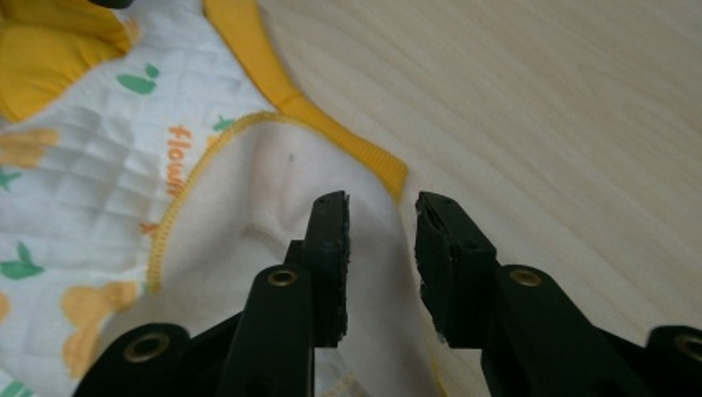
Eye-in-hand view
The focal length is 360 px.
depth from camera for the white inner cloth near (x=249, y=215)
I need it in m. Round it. around 0.11 metres
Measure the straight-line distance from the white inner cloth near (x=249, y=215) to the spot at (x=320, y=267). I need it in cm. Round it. around 5 centimetres
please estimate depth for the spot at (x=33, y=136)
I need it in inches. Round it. around 4 inches
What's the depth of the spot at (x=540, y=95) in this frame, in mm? around 157 millimetres
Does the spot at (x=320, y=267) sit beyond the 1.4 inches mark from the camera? yes
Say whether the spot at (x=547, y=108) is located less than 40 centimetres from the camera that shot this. yes
